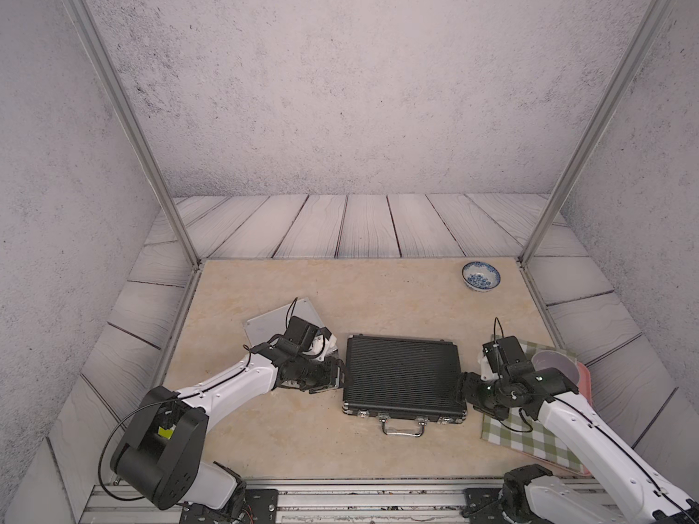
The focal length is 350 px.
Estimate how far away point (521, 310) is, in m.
1.09
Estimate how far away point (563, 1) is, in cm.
72.5
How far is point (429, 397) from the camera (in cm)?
88.7
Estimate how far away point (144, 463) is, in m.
0.44
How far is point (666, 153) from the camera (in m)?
0.73
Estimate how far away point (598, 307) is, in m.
0.92
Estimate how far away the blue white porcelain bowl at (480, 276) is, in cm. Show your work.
Edges: (463, 268), (497, 285)
True span ≈ 12.0 cm
Apparent span = √((497 - 463)² + (285 - 268)²) = 38 px
Distance from the camera = focal length × true span / apparent span = 350 × 12.0 / 38 = 110.5 cm
